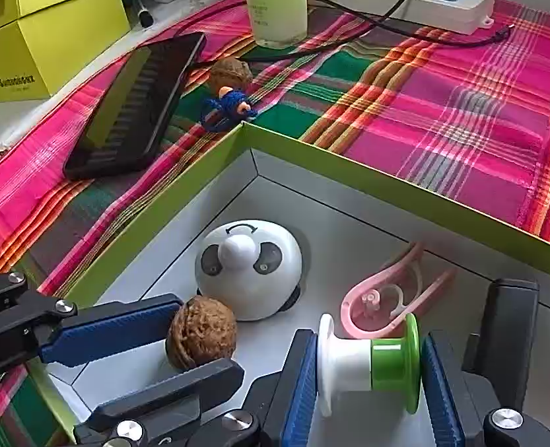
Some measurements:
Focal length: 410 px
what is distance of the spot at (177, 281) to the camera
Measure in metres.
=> 0.181 metres
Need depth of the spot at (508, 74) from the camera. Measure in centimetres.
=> 23.7 centimetres
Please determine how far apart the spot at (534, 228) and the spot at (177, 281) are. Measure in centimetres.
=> 16.5 centimetres
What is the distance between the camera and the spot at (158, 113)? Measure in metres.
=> 0.262 metres
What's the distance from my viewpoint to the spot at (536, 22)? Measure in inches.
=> 11.6 inches
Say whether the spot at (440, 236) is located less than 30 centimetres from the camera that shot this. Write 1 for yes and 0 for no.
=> 1
